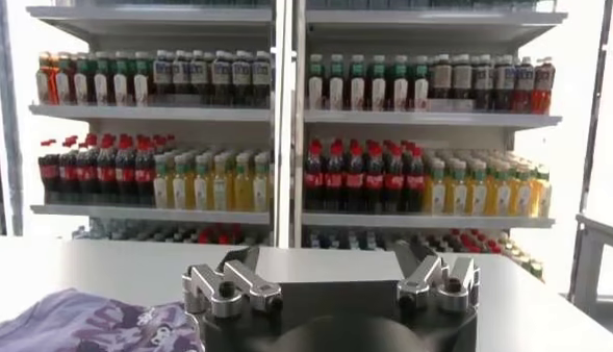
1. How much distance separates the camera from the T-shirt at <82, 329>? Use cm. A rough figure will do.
Looking through the camera, the T-shirt at <82, 329> is about 39 cm away.
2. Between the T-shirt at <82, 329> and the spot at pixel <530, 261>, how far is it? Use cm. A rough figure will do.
As the crow flies, the spot at pixel <530, 261> to the T-shirt at <82, 329> is 132 cm.
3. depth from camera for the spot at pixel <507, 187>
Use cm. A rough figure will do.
The camera sees the spot at pixel <507, 187> at a depth of 115 cm.
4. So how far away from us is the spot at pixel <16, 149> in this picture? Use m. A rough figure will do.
In this image, the depth of the spot at pixel <16, 149> is roughly 1.96 m.
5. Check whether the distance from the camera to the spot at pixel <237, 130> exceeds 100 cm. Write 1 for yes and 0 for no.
1
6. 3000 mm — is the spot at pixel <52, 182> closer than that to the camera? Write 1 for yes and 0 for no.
1
